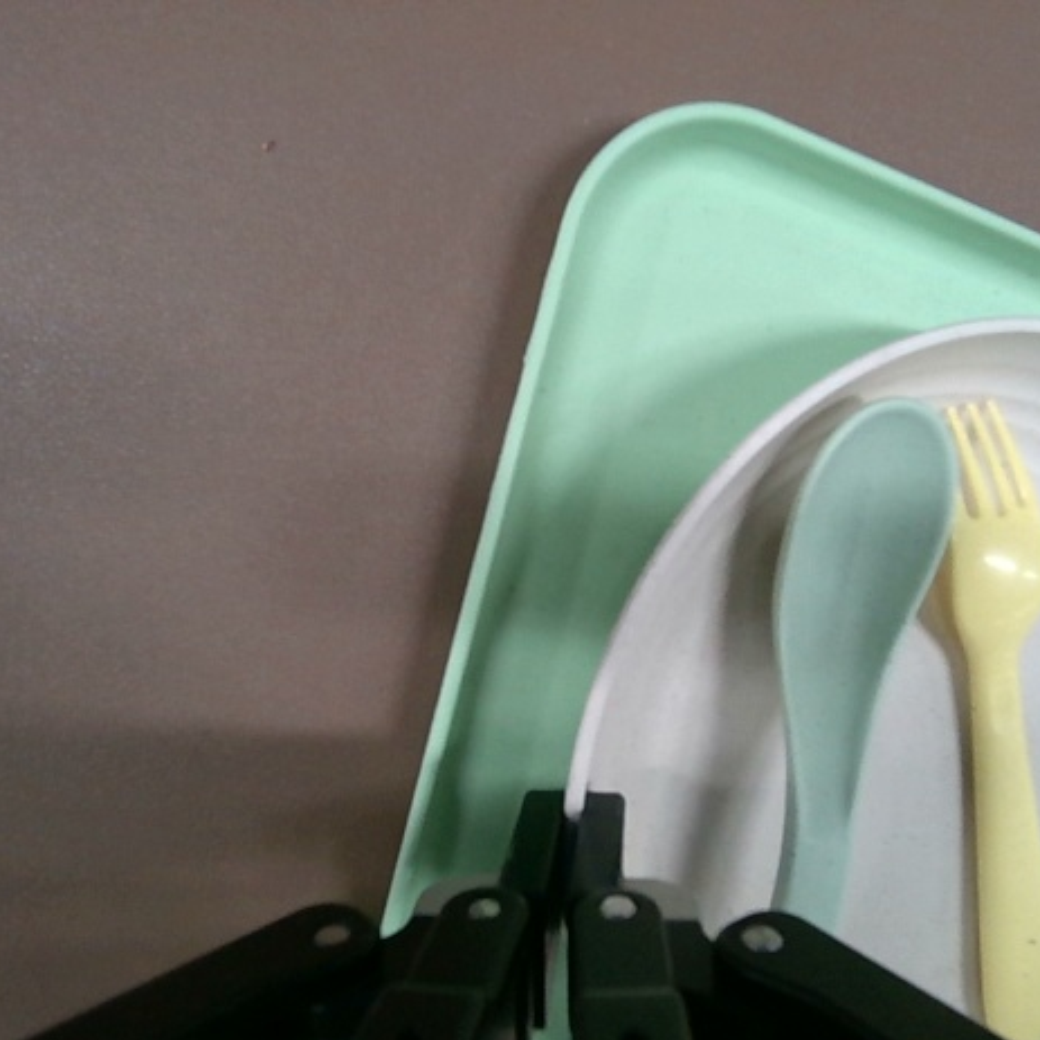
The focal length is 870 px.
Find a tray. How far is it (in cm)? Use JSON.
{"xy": [737, 252], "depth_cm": 18.2}
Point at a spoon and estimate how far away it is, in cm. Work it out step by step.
Position in the image: (868, 533)
Endpoints: (786, 818), (905, 401)
Size in pixels = √((905 - 786)² + (818 - 401)²) = 434 px
Physical size ≈ 8.1 cm
Distance from the camera = focal length × physical size / size in pixels = 870 × 8.1 / 434 = 16.2 cm
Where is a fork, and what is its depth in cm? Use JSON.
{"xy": [1002, 562], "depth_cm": 17.6}
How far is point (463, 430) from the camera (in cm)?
17.4
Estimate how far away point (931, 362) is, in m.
0.159
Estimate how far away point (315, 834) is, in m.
0.173
